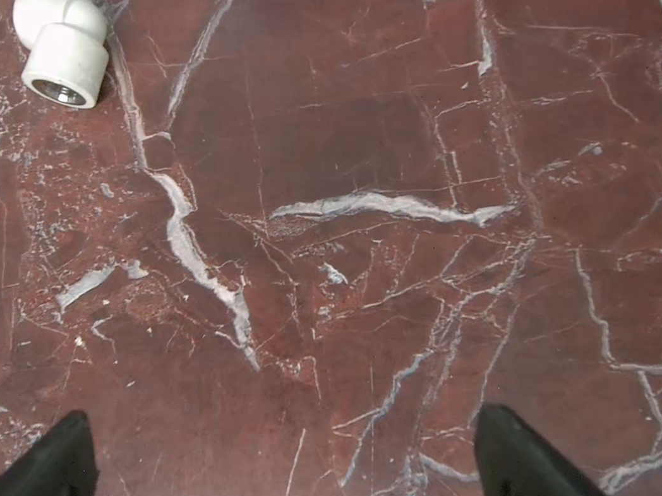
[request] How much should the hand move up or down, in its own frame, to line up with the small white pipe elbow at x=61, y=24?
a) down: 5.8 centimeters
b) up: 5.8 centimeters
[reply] b
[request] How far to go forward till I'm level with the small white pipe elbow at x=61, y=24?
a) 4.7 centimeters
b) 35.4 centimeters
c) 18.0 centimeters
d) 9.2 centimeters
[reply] c
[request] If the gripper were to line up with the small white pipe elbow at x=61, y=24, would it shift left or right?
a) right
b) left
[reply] b
